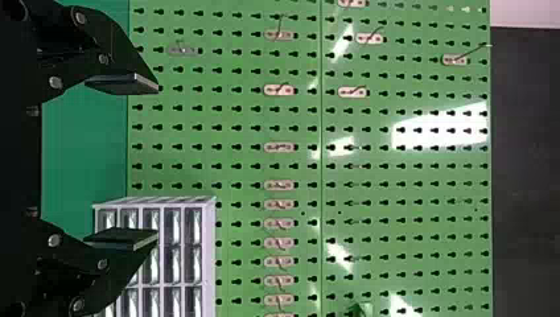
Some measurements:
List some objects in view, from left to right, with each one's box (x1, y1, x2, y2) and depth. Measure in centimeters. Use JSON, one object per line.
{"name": "white drawer organizer", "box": [94, 197, 215, 317], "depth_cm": 57.7}
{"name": "green pegboard", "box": [128, 0, 491, 317], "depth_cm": 79.2}

